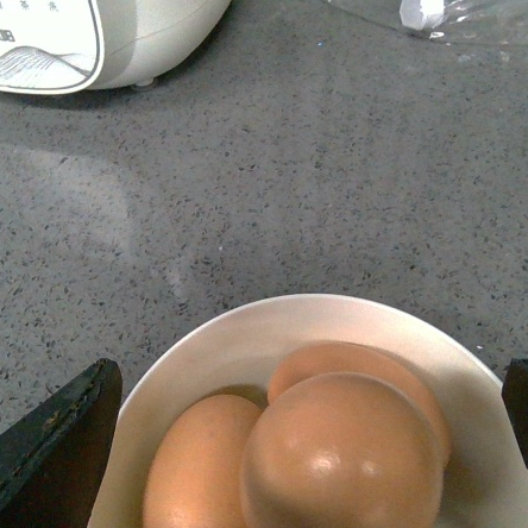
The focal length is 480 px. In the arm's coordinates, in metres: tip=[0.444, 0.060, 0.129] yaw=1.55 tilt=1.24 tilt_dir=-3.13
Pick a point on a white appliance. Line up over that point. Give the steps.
White appliance: pixel (13, 33)
Where the gripper would land: (301, 373)
Error right in the picture ≈ -0.139 m
Error up in the picture ≈ 0.195 m
Picture right, in the arm's axes = (cos(yaw), sin(yaw)) = (cos(1.55), sin(1.55)) = (0.021, 1.000)
Picture up, in the arm's axes = (-sin(yaw), cos(yaw)) = (-1.000, 0.021)
Move = error right × picture right + error up × picture up = -0.139 × (0.021, 1.000) + 0.195 × (-1.000, 0.021) = (-0.198, -0.135) m
Target = tip + move = (0.444, 0.060) + (-0.198, -0.135) = (0.246, -0.075) m
Length of the move = √((-0.198)² + (-0.135)²) = 0.240 m
Lined up already (within 0.02 m)? 0.240 ≥ 0.02, so no
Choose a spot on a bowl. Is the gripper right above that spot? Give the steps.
Bowl: pixel (491, 507)
Where the gripper would land: (301, 373)
Error right in the picture ≈ 0.049 m
Error up in the picture ≈ -0.015 m
Picture right, in the arm's axes = (cos(yaw), sin(yaw)) = (cos(1.55), sin(1.55)) = (0.021, 1.000)
Picture up, in the arm's axes = (-sin(yaw), cos(yaw)) = (-1.000, 0.021)
Move = error right × picture right + error up × picture up = 0.049 × (0.021, 1.000) + (-0.015) × (-1.000, 0.021) = (0.016, 0.049) m
Target = tip + move = (0.444, 0.060) + (0.016, 0.049) = (0.460, 0.109) m
Length of the move = √(0.016² + 0.049²) = 0.052 m
Lined up (within 0.02 m)? 0.052 ≥ 0.02, so no
